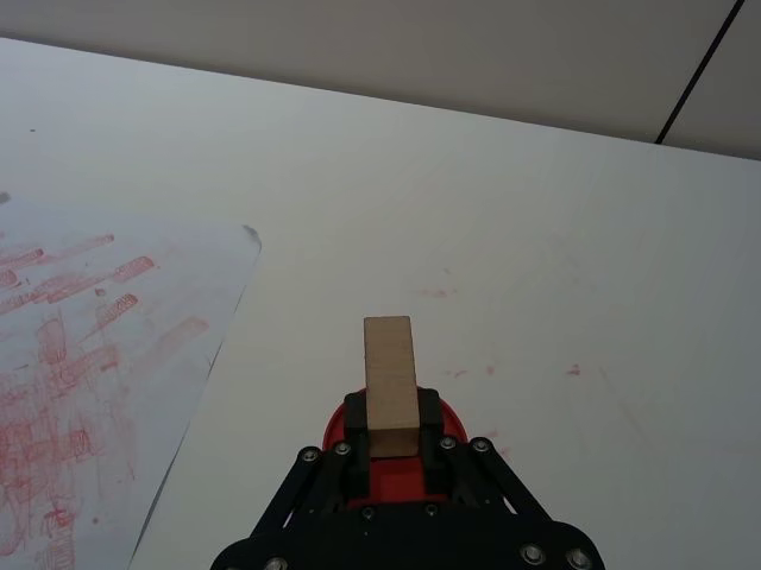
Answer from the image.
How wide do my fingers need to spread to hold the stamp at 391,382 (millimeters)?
17mm
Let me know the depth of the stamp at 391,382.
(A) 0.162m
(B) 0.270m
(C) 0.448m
(A) 0.162m
